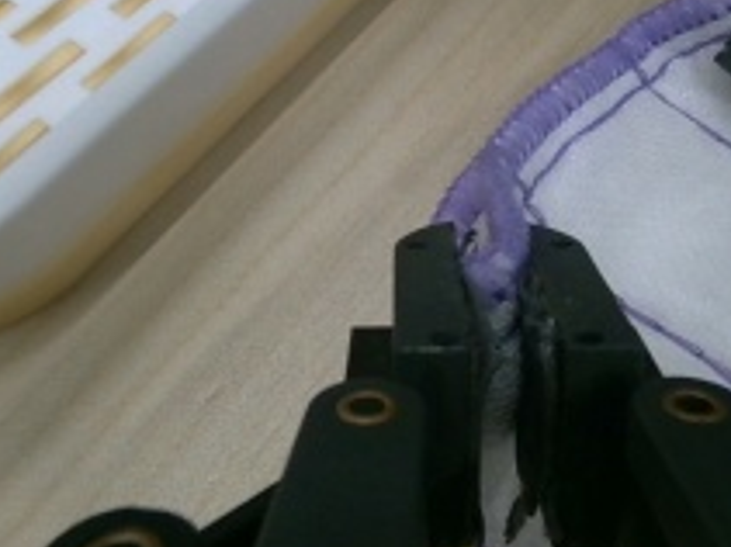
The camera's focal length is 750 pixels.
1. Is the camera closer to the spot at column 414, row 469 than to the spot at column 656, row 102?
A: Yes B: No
A: Yes
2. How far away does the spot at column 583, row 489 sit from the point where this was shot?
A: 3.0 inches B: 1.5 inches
A: 3.0 inches
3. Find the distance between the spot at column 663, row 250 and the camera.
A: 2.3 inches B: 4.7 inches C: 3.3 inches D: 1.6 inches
B: 4.7 inches
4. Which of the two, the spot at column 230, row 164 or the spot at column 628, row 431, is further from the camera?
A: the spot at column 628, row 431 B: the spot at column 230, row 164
B: the spot at column 230, row 164
